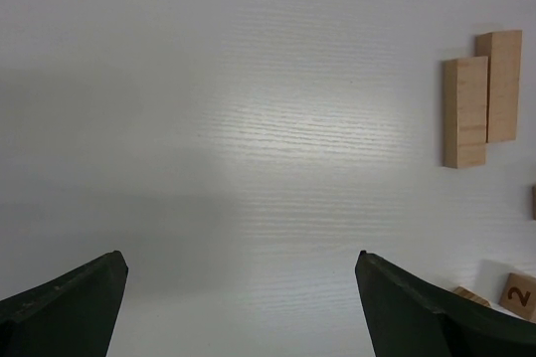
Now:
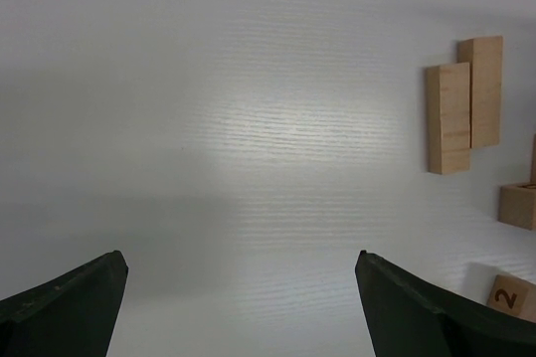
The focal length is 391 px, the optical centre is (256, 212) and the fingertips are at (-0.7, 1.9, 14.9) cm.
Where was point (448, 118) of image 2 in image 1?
[464, 112]
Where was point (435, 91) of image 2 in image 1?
[452, 85]
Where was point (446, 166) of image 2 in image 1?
[461, 160]
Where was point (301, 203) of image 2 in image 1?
[313, 197]
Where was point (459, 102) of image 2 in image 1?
[477, 96]
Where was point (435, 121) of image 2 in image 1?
[451, 115]
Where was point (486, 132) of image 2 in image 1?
[503, 127]
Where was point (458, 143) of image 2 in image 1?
[475, 137]
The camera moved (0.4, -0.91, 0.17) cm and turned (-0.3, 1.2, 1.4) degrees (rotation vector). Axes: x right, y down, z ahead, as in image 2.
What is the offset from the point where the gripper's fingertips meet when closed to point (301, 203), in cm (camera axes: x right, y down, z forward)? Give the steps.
In image 1: (313, 197)
Lens distortion: small
With the camera's turn undone = (313, 197) rotated by (0.3, -1.2, -1.4) degrees = (304, 194)
Parallax in y = 194 − 203 = -9 px, too small to triangulate
Depth ≈ 26.9 cm
Right of the camera = (x − centre x) × depth ÷ focal length = (301 − 256) × 26.9 ÷ 391 = 3.1 cm
Down from the camera = (y − centre y) × depth ÷ focal length = (203 − 212) × 26.9 ÷ 391 = -0.6 cm
Offset = (right, down, depth) − fingertips = (3.1, -0.6, 26.9) − (-0.7, 1.9, 14.9) = (3.8, -2.5, 12.0) cm
Would closing now pinch that exact spot? no
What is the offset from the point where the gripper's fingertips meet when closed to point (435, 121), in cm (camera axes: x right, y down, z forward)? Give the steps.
In image 1: (451, 115)
Lens distortion: small
With the camera's turn undone = (451, 115) rotated by (0.3, -1.2, -1.4) degrees = (439, 109)
Parallax in y = 109 − 121 = -12 px
Pixels from centre = 109 − 212 = -103 px
Depth = (focal length × move down − pixels from centre × move ahead) ÷ parallax = (391 × (-0.91) − (-103) × 0.17) ÷ (-12) = (-355.81 − (-17.51)) ÷ (-12) = -338.3 ÷ (-12) = 28.2 cm
Right of the camera = (x − centre x) × depth ÷ focal length = (435 − 256) × 28.2 ÷ 391 = 12.9 cm
Down from the camera = (y − centre y) × depth ÷ focal length = (121 − 212) × 28.2 ÷ 391 = -6.6 cm
Offset = (right, down, depth) − fingertips = (12.9, -6.6, 28.2) − (-0.7, 1.9, 14.9) = (13.6, -8.5, 13.3) cm
Would closing now pinch that exact spot? no
